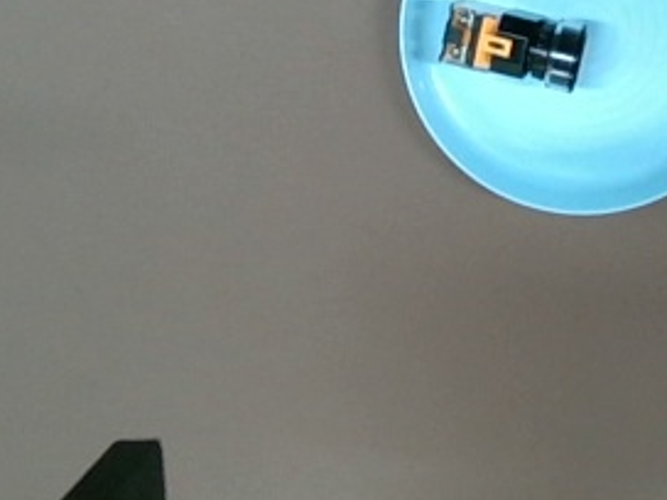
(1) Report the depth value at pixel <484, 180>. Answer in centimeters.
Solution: 48.4 centimeters
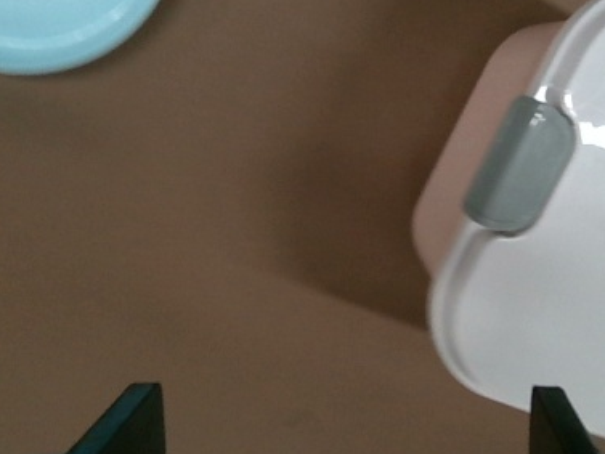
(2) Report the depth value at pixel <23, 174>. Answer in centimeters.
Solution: 41.8 centimeters
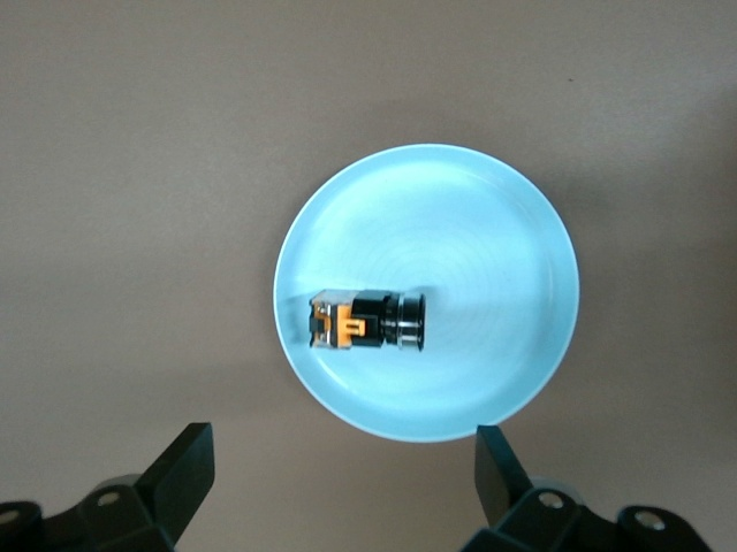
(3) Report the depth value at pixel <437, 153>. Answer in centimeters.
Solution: 26.1 centimeters
